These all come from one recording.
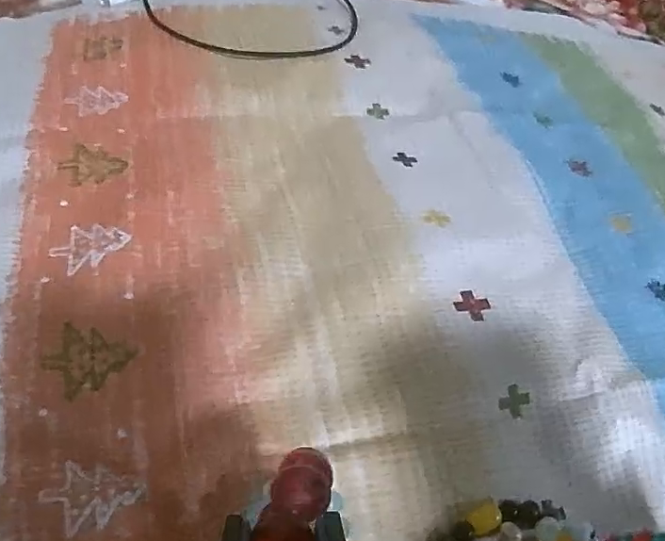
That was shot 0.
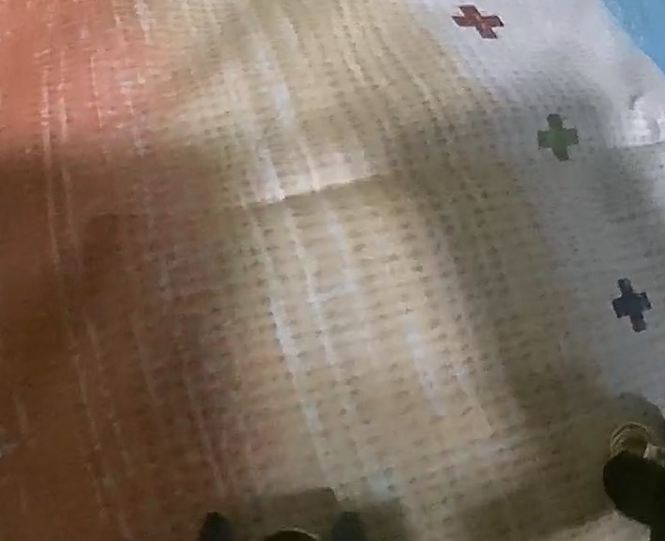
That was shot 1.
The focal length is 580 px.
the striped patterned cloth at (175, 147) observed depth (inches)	6
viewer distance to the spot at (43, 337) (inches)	5
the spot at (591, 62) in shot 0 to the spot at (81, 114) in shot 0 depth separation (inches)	8
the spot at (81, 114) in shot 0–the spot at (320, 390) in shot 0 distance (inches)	10
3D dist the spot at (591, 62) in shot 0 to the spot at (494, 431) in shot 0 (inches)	18
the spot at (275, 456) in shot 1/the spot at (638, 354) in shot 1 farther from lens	spot at (638, 354) in shot 1
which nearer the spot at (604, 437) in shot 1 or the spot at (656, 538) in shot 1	spot at (656, 538) in shot 1
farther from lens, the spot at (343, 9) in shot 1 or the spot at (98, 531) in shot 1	spot at (343, 9) in shot 1
